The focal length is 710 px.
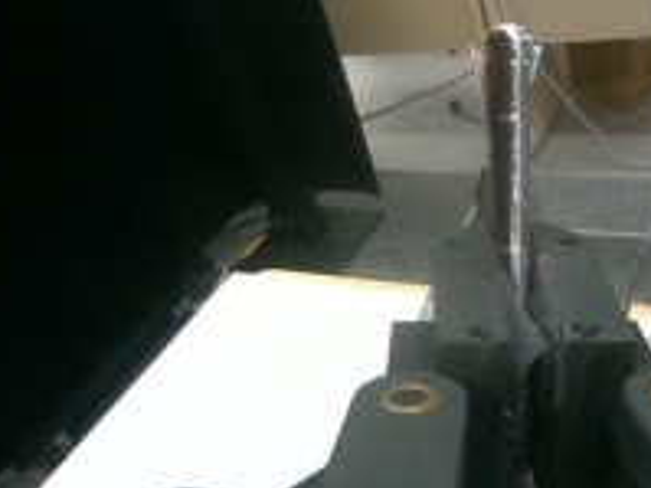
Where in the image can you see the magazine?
(505,149)

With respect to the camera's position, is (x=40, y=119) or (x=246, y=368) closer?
(x=246, y=368)

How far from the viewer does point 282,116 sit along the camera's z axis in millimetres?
1631

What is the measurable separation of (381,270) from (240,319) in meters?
1.084

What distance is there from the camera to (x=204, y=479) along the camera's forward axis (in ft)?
1.529

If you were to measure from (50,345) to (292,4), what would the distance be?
808 millimetres

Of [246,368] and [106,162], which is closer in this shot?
[246,368]

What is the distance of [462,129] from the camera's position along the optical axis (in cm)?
206.6

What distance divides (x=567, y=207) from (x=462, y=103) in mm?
688

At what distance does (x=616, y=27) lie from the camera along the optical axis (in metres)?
1.481

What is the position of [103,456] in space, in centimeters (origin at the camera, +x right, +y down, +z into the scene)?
(-14.8, 14.5, 51.6)

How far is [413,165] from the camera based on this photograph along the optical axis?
199.8 cm

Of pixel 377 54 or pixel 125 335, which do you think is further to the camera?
pixel 377 54

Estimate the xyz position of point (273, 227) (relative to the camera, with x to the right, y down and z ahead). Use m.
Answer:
(-0.121, -0.041, 1.805)

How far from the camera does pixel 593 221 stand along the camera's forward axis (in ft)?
5.080

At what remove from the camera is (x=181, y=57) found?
1.625 metres

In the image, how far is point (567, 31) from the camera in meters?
1.549

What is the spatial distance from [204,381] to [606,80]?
1.688 m
